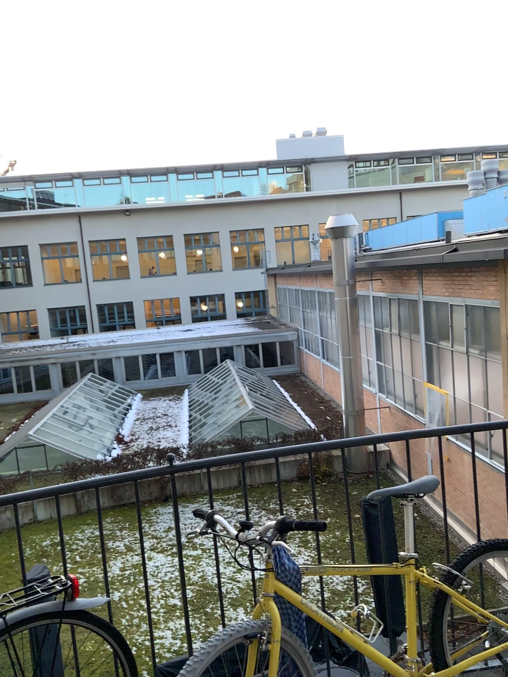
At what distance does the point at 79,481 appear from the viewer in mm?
1870

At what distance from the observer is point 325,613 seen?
2.02m

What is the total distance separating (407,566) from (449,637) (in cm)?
27

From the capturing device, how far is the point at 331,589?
210 centimetres

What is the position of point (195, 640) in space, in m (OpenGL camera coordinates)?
(-0.19, -1.05, -1.92)

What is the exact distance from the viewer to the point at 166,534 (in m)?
1.96

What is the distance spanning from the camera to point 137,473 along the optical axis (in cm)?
191

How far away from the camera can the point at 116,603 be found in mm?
1921

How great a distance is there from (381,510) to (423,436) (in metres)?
0.33

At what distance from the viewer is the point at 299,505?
2.26 meters

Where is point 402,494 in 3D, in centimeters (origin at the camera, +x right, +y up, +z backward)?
(53, -59, -202)

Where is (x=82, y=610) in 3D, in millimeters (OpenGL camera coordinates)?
(-556, -911, -1837)

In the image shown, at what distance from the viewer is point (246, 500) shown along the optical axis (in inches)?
85.4

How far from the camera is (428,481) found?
206 cm

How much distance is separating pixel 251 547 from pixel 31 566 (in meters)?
0.73
